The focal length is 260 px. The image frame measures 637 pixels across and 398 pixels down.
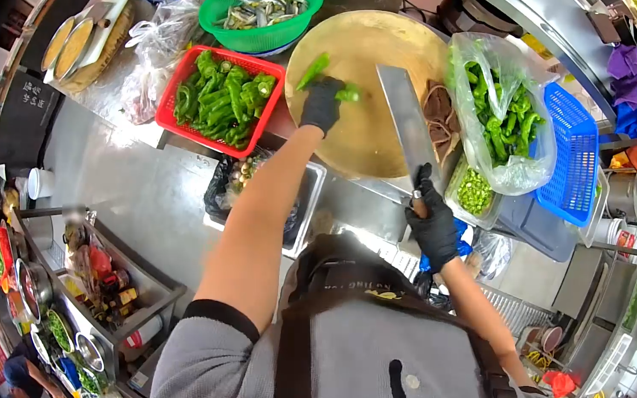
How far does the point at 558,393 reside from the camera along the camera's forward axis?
925mm

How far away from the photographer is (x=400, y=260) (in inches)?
54.52

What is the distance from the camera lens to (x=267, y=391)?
144 millimetres

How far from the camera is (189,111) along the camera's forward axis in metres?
0.597

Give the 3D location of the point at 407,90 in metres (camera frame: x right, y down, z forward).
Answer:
(0.161, -0.208, 0.448)

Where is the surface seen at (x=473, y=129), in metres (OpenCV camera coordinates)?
(0.299, -0.142, 0.440)

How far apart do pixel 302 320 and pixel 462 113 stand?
0.476m

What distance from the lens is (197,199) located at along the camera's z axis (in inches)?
56.65

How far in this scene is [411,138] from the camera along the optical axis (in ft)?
1.447

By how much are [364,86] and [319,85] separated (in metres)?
0.110

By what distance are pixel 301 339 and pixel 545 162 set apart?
2.000 ft

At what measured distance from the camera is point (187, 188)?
57.64 inches

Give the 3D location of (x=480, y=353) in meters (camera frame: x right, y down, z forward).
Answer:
(0.151, 0.149, 0.185)

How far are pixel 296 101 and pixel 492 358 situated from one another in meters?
0.561

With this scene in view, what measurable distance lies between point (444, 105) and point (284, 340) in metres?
0.554

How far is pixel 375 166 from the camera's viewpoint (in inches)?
21.68

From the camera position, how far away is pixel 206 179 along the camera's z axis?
1430 millimetres
